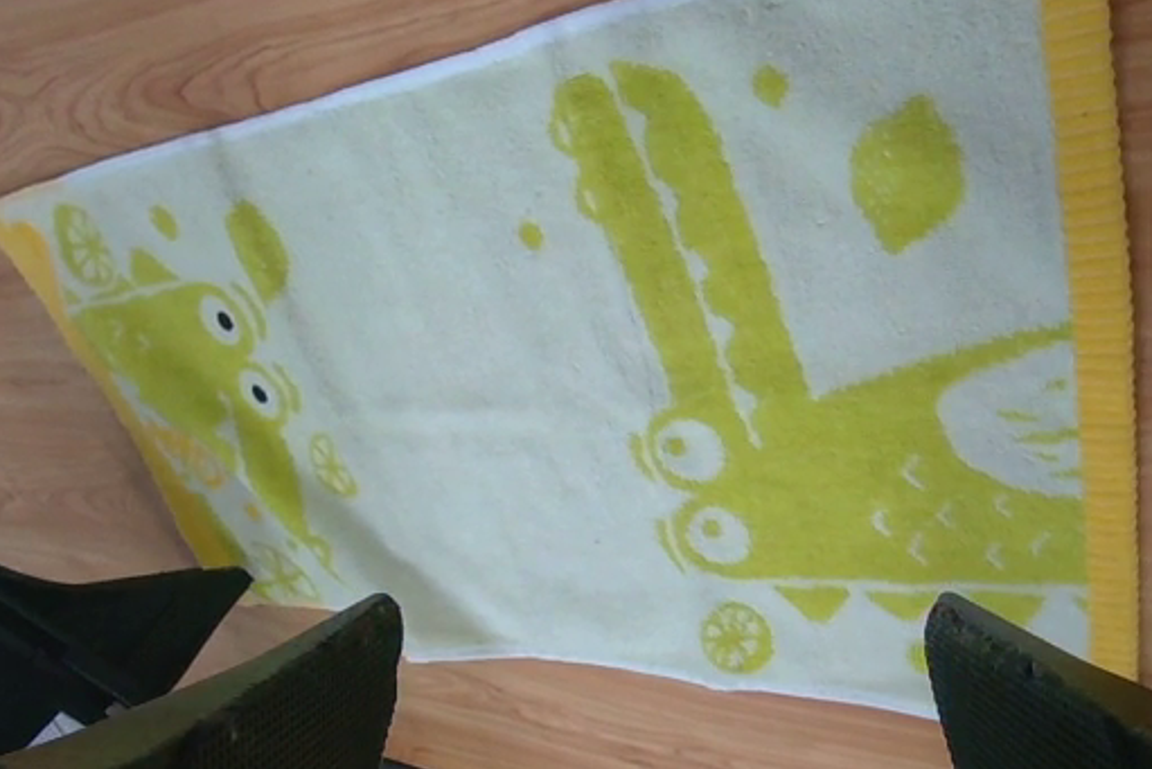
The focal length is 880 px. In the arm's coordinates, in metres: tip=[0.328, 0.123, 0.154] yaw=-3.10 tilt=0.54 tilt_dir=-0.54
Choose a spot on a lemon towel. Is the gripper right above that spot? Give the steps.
Lemon towel: pixel (672, 334)
Spot straight below the gripper: (877, 332)
Error right in the picture ≈ -0.066 m
Error up in the picture ≈ -0.013 m
Picture right, in the arm's axes = (cos(yaw), sin(yaw)) = (cos(-3.10), sin(-3.10)) = (-0.999, -0.042)
Picture up, in the arm's axes = (-sin(yaw), cos(yaw)) = (0.042, -0.999)
Move = error right · picture right + error up · picture up = -0.066 · (-0.999, -0.042) + (-0.013) · (0.042, -0.999) = (0.065, 0.016) m
New position = tip + move = (0.328, 0.123) + (0.065, 0.016) = (0.393, 0.139) m
Length of the move = √(0.065² + 0.016²) = 0.067 m
Lined up (within 0.02 m)? 0.067 ≥ 0.02, so no
